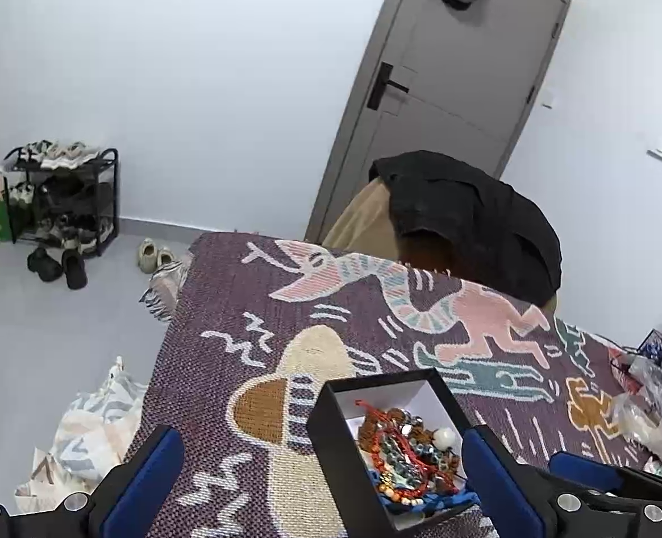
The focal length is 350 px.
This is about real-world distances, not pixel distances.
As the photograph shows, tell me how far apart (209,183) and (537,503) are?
5.685 ft

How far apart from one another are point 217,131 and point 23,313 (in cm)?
116.3

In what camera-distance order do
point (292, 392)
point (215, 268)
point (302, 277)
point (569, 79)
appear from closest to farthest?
1. point (292, 392)
2. point (215, 268)
3. point (302, 277)
4. point (569, 79)

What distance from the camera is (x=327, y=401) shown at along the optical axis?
0.737 feet

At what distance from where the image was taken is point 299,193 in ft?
5.55

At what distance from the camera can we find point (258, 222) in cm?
175.0

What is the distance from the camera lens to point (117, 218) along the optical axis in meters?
1.58

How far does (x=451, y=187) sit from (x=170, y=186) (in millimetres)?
1390

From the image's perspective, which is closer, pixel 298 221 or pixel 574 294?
pixel 574 294

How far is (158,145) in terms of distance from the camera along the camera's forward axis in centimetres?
144.6

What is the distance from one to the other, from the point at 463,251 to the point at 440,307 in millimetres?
266

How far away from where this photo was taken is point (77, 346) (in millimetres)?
1020

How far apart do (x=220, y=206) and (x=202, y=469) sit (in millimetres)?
1613

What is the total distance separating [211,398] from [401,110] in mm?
1566

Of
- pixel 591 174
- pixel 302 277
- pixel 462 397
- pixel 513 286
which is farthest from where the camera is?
pixel 591 174

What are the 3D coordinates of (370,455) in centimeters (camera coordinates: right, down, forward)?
(2.8, 12.6, 21.3)

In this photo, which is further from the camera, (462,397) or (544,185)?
(544,185)

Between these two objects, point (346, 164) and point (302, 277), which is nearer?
point (302, 277)

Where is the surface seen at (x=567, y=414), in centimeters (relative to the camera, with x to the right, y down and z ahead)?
(32.7, 18.2, 36.8)

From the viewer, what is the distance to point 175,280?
1.310 ft

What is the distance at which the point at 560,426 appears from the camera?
0.34m

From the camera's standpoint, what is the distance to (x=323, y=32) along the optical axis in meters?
1.27

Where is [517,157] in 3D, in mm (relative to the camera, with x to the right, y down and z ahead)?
(957, -613, 1578)
